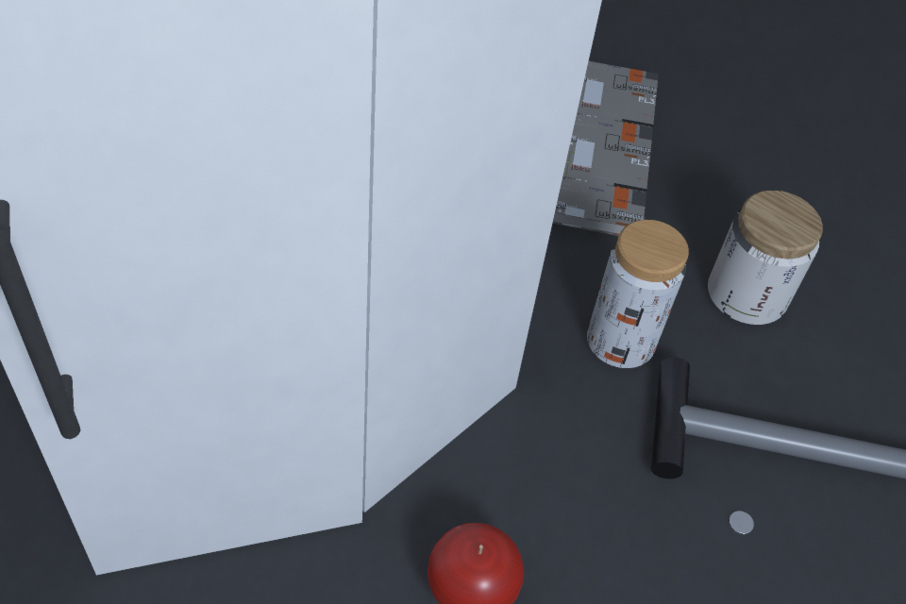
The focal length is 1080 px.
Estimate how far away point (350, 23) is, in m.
0.477
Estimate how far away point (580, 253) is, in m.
1.068
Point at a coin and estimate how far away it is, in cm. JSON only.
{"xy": [741, 522], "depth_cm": 89.5}
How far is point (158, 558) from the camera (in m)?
0.828
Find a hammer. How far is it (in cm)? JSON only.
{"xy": [750, 433], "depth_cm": 92.5}
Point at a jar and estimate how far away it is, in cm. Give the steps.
Location: (764, 257)
Edge pixels: (739, 320), (792, 195)
Span in the image = sqrt((792 - 739)^2 + (320 - 195)^2) = 136 px
Real span: about 12.6 cm
Depth = focal length * real span / span in the image = 1080 * 12.6 / 136 = 100.1 cm
